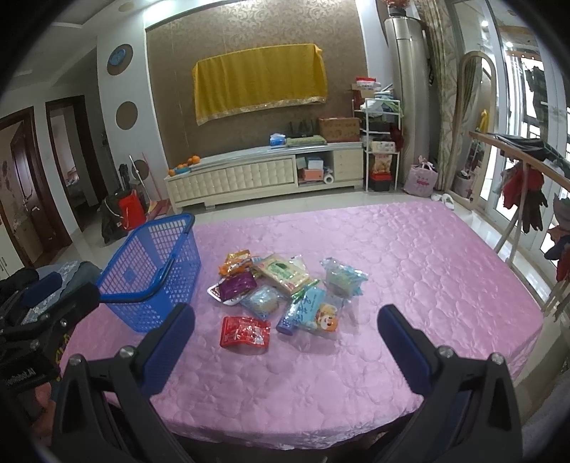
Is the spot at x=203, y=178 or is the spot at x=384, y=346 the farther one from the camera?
Between the spot at x=384, y=346 and the spot at x=203, y=178, the one that lies farther from the camera is the spot at x=203, y=178.
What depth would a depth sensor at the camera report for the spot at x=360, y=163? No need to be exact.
Looking through the camera, the spot at x=360, y=163 is about 1.7m away.
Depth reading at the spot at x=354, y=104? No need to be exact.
From the lens, the spot at x=354, y=104 is about 1.6m away.
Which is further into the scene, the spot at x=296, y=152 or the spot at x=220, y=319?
Between the spot at x=296, y=152 and the spot at x=220, y=319, the one lying at greater depth is the spot at x=296, y=152.
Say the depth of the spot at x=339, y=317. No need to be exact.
Looking through the camera, the spot at x=339, y=317 is about 0.3m away.
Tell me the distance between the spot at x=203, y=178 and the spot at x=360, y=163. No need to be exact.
The spot at x=203, y=178 and the spot at x=360, y=163 are 1.3m apart.
